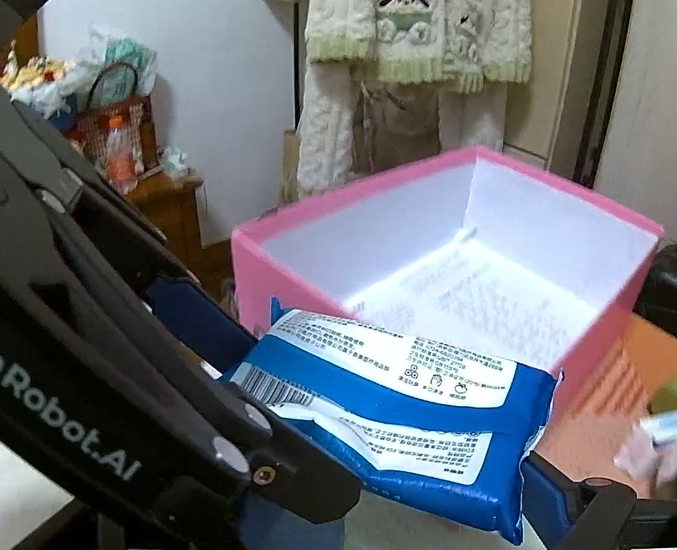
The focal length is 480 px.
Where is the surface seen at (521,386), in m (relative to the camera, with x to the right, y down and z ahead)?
(0.059, 0.035, 0.146)

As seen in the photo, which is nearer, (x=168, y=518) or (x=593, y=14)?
(x=168, y=518)

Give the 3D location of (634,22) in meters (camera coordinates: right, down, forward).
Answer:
(0.603, -0.581, 0.811)

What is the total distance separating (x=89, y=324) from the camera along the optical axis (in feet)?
0.195

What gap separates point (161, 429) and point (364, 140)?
5.273 feet

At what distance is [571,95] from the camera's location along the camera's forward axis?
1122 millimetres

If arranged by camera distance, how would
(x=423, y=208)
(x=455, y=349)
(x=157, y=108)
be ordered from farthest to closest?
1. (x=157, y=108)
2. (x=423, y=208)
3. (x=455, y=349)

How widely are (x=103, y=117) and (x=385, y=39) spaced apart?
0.719 metres

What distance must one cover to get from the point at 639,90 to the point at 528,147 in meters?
0.405

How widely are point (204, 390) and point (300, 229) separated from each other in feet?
0.901

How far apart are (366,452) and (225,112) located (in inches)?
59.55

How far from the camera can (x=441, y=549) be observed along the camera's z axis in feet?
0.782

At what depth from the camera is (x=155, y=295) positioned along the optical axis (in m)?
0.158

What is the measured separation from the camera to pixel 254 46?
4.669 feet

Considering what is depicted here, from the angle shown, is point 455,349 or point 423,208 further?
point 423,208

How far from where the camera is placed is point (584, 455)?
0.290m

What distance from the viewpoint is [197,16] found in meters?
1.260

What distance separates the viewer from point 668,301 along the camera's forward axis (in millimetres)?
783

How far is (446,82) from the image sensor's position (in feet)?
3.451

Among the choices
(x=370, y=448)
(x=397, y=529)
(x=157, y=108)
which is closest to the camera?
(x=370, y=448)

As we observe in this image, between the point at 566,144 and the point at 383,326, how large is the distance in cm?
106.9

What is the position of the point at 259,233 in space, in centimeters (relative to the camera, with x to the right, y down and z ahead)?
(-5.2, -2.8, 32.1)

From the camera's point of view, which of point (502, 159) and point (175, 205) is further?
point (175, 205)
